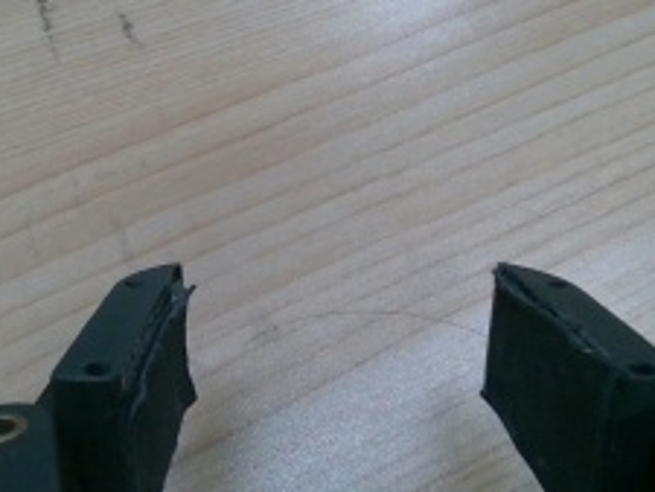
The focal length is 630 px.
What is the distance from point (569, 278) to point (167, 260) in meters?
0.086

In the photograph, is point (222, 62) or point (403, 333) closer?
point (403, 333)

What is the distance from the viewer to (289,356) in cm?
12.6

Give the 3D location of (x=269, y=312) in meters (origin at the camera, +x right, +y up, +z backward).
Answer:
(-0.012, -0.014, -0.131)

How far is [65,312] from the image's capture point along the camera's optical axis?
0.131 m

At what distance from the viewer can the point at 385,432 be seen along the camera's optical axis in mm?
119

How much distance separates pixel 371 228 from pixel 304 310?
0.025 metres

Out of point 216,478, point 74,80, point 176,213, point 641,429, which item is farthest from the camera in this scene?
point 74,80

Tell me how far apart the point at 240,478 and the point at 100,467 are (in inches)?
1.92

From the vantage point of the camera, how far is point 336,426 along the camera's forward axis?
0.119 m

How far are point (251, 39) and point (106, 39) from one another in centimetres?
4.1

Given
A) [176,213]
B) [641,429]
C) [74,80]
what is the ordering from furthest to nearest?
1. [74,80]
2. [176,213]
3. [641,429]

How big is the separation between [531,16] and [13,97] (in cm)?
14.1

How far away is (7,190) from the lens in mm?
147

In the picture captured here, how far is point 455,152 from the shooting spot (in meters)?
0.154

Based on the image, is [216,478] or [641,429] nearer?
[641,429]

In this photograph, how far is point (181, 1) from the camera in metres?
0.182

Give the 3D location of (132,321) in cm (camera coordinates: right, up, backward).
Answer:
(-2.5, -1.0, -8.0)

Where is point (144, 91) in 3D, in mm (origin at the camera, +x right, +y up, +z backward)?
(-48, 40, -164)

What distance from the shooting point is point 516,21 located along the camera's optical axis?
178 mm

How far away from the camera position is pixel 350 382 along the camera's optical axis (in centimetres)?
12.4

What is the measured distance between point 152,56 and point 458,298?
0.104m

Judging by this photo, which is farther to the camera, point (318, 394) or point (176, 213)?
point (176, 213)
